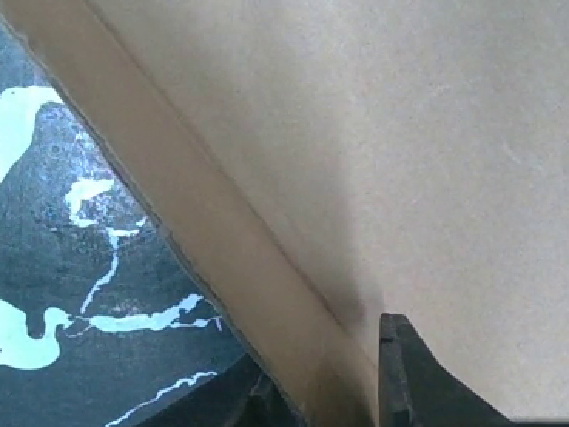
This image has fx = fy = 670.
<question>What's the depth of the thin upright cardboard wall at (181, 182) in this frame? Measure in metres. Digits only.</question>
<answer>0.150</answer>
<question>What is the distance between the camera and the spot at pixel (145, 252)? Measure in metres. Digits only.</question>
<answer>0.159</answer>
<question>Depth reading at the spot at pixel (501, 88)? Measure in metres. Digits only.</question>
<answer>0.150</answer>
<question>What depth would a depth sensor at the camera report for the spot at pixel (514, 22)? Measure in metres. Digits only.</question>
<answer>0.146</answer>
